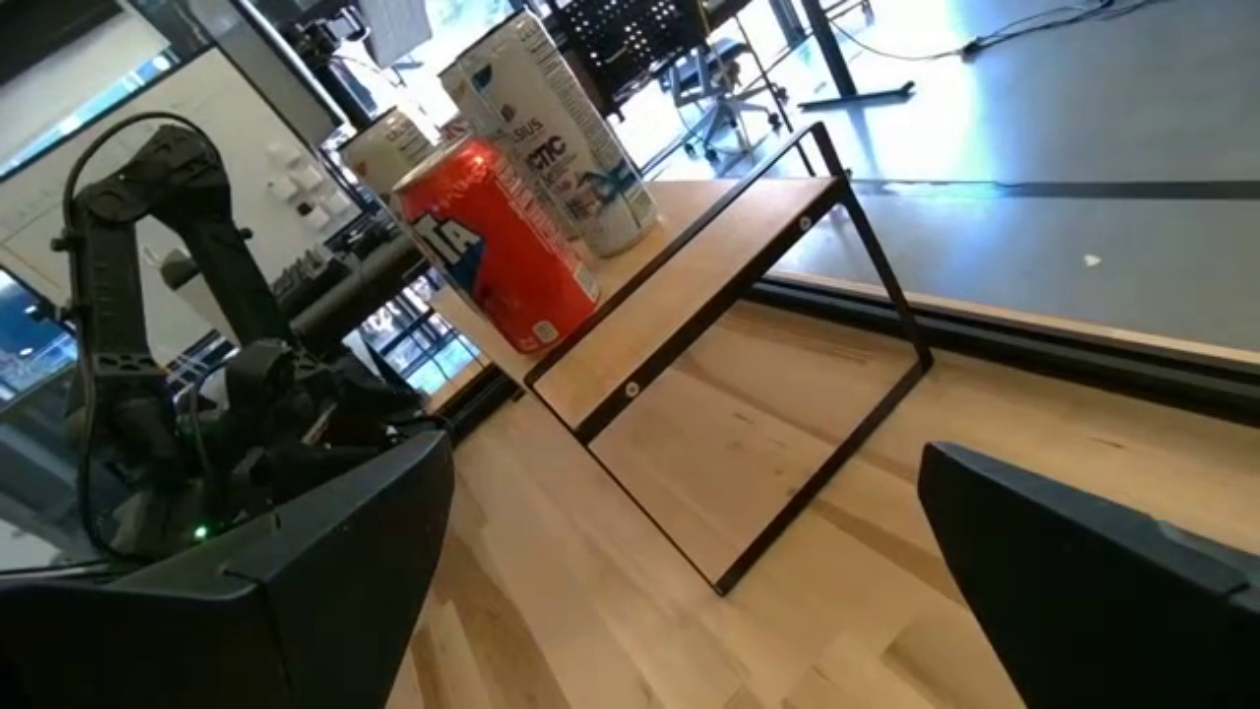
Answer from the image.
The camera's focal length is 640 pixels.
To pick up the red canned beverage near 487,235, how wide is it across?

roughly 66 mm

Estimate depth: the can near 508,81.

roughly 377 mm

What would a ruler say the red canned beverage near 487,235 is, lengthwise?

roughly 120 mm

